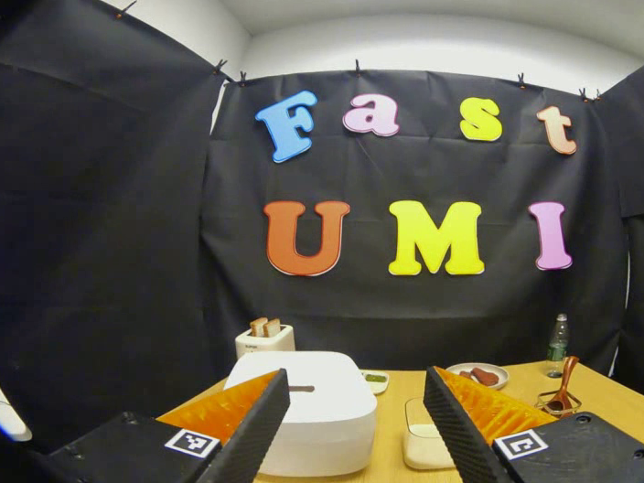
> I want to know how far the rice cooker near (319, 416) is from the camera.
12.4in
> I want to know how far the point at (377, 308) is from the camera.
39.1in
> I want to know how far the point at (429, 69) is from the camera.
43.3in
> I want to know how far the point at (436, 32) is from the camera.
48.4in
